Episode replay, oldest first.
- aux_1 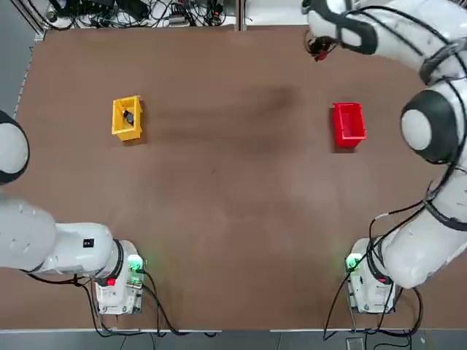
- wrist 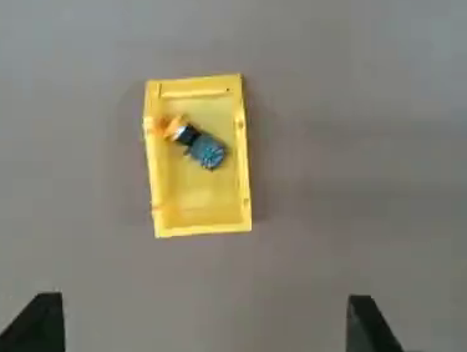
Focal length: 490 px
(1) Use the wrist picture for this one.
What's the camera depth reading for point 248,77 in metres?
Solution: 0.61 metres.
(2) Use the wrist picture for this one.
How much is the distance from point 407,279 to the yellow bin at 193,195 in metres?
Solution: 0.32 metres.
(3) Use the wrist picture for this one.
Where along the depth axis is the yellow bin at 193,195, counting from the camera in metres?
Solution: 0.64 metres.
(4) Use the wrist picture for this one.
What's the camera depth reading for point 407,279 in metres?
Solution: 0.67 metres.
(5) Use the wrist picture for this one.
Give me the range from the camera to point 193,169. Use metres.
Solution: 0.63 metres.
